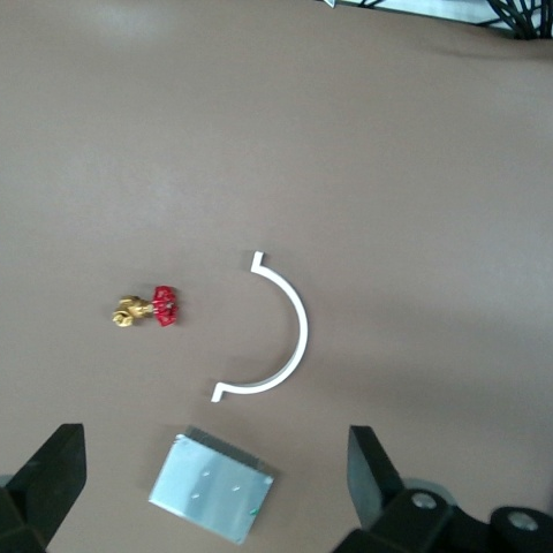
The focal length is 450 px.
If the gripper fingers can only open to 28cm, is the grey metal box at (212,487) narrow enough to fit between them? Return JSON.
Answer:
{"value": true}
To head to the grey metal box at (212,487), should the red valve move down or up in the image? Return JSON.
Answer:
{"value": "down"}
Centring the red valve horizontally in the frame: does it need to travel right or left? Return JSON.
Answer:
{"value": "right"}
